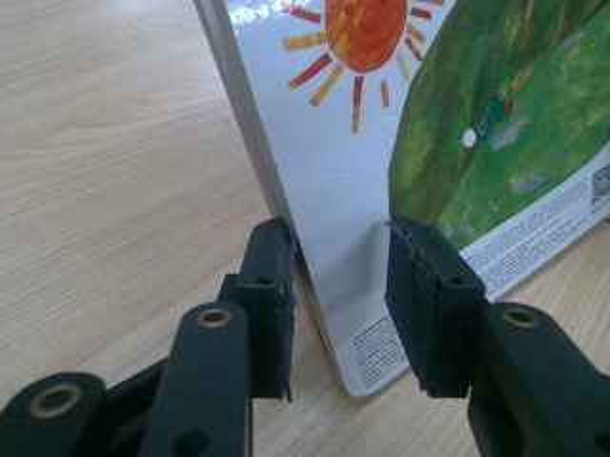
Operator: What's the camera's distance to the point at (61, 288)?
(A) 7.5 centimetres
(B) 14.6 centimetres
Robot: (B)
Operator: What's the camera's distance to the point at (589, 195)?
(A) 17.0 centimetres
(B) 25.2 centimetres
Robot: (A)
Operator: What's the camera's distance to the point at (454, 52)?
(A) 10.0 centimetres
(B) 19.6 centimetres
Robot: (A)
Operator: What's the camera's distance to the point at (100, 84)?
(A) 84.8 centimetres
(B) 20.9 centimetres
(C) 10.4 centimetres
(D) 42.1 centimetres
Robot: (B)
